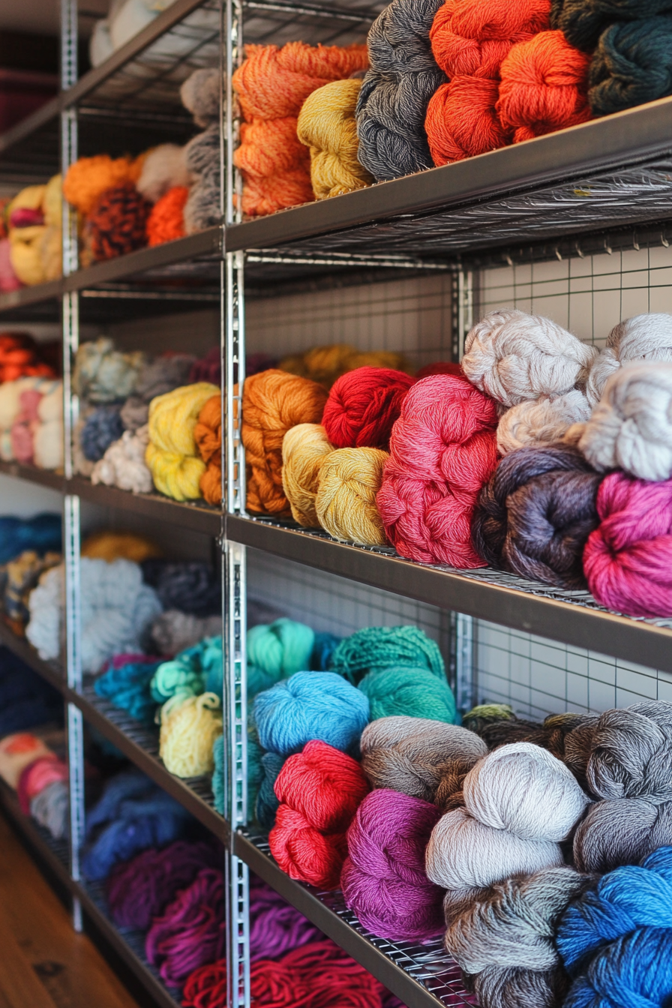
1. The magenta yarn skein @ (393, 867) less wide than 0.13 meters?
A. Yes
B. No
A
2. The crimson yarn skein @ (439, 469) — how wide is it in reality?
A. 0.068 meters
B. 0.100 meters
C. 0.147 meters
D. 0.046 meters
B
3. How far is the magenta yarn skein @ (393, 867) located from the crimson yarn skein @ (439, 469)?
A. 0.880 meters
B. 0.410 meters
B
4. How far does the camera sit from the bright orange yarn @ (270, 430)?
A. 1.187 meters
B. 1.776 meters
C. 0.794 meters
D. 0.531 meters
B
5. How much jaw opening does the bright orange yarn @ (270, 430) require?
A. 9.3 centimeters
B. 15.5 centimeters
A
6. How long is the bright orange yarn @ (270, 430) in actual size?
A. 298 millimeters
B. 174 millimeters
B
